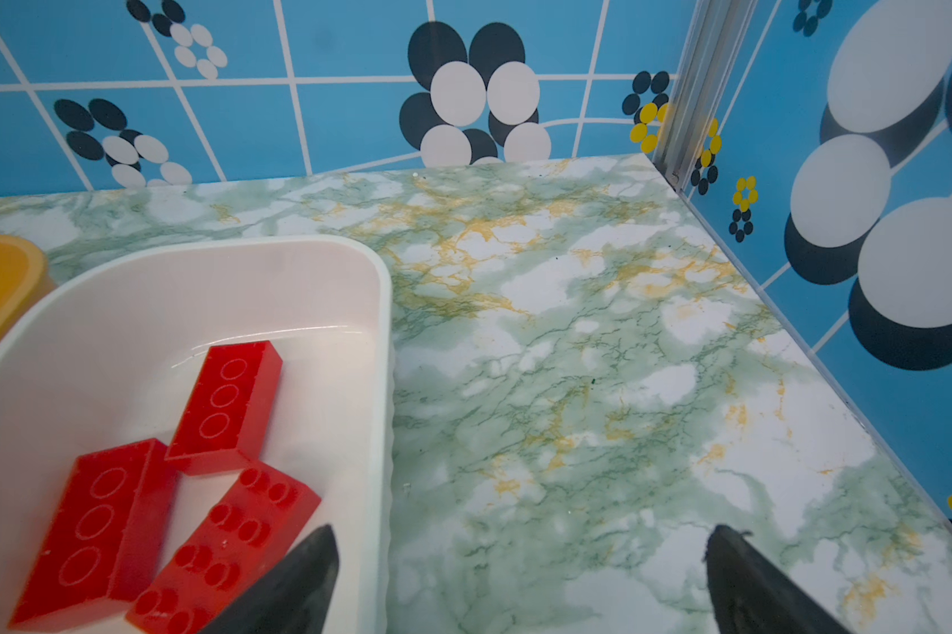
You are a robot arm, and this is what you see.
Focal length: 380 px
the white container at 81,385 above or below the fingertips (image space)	above
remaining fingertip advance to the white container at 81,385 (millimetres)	98
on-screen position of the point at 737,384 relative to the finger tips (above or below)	above
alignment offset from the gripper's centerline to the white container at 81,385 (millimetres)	217 left, then 20 down
